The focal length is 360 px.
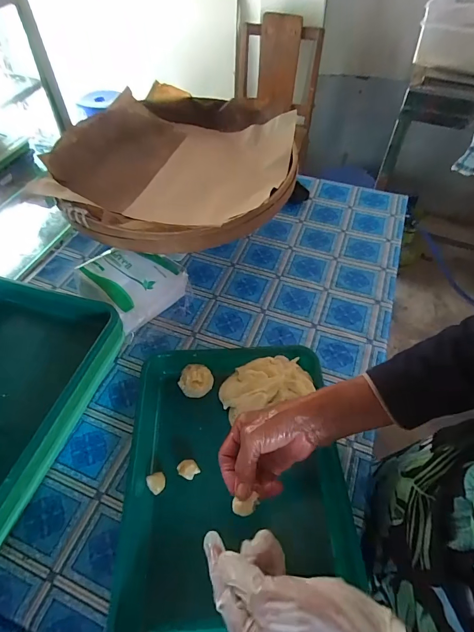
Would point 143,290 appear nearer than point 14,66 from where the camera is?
Yes

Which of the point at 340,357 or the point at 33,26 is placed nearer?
the point at 340,357

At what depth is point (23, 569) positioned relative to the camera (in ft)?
1.399

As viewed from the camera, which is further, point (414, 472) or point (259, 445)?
point (414, 472)

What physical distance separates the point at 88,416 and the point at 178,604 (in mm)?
275

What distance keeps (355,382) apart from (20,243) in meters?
1.485

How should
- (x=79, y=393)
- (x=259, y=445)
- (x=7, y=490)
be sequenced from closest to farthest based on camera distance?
(x=259, y=445) < (x=7, y=490) < (x=79, y=393)

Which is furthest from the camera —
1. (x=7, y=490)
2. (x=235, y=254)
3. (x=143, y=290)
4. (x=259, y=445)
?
(x=235, y=254)

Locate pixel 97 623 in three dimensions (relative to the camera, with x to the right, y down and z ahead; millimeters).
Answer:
(-156, 343, 397)

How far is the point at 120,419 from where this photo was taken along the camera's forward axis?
21.38 inches

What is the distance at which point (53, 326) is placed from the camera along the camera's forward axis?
0.582 metres

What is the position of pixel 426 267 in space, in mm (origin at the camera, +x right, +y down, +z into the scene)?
(883, -225, 1657)

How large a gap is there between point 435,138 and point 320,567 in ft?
5.491

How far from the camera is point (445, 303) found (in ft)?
5.233

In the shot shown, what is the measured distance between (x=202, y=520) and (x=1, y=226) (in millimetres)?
1405

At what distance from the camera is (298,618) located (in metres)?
0.263

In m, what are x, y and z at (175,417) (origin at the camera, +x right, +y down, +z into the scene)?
(-0.093, 0.154, 0.539)

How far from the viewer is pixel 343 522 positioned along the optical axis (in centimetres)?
47.6

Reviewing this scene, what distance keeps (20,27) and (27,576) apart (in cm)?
131.8

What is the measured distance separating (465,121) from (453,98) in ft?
0.358

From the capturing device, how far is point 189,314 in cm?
66.0

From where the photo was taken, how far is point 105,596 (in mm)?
413

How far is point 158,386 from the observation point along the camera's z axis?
55.1cm
